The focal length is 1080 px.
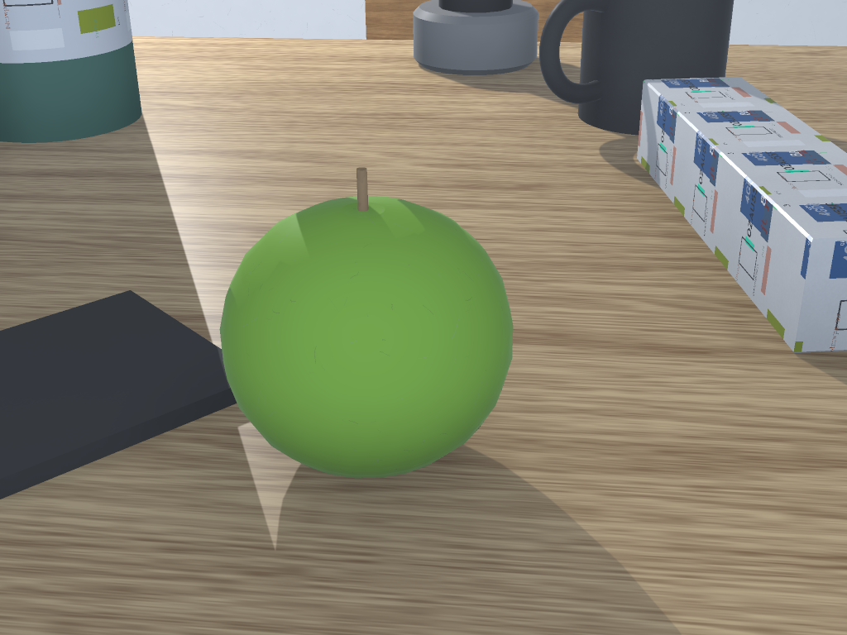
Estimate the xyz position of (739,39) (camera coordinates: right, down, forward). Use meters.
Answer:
(1.005, -0.884, 3.419)

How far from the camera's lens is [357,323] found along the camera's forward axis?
0.237 meters

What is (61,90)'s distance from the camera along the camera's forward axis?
1.745 ft

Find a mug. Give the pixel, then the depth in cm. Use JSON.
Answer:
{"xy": [634, 52], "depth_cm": 52.4}

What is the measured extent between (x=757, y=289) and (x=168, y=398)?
7.67 inches

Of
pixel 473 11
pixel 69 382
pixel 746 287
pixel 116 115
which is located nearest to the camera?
pixel 69 382

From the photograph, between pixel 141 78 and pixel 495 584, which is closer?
pixel 495 584

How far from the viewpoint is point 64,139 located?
1.778 feet

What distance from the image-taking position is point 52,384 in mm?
309

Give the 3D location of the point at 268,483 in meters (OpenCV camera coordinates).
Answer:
(-0.039, 0.042, 0.274)

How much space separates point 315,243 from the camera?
24.7 cm

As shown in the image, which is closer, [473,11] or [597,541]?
[597,541]

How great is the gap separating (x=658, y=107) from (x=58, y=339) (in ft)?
0.887

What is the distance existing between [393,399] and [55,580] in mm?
86

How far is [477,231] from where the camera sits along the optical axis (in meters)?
0.427

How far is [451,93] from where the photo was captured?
0.619 meters

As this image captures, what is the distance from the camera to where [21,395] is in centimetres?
30.3

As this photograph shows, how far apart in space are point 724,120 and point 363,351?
0.814ft
